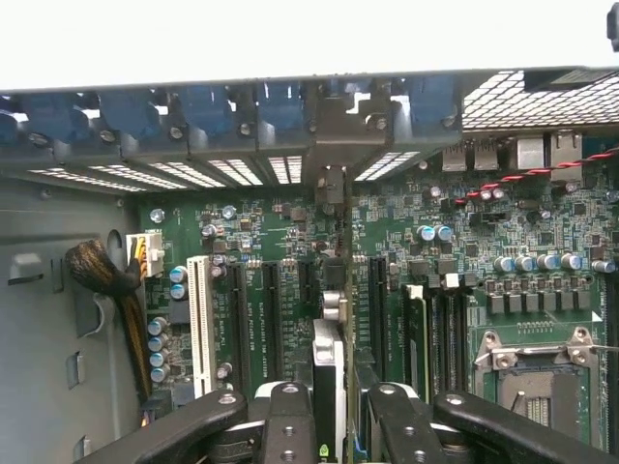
[INFO] the spot at (430, 219) distance to camera: 22 cm.
[INFO] Distance (the spot at (215, 165), the spot at (571, 214)): 21 cm.
[INFO] the spot at (175, 148)–the spot at (495, 279) distance: 20 cm.
[INFO] Distance (the spot at (299, 283), the spot at (430, 219)): 9 cm.
[INFO] the spot at (215, 165) z distance from camera: 14 cm.
[INFO] the spot at (299, 283) depth: 22 cm.
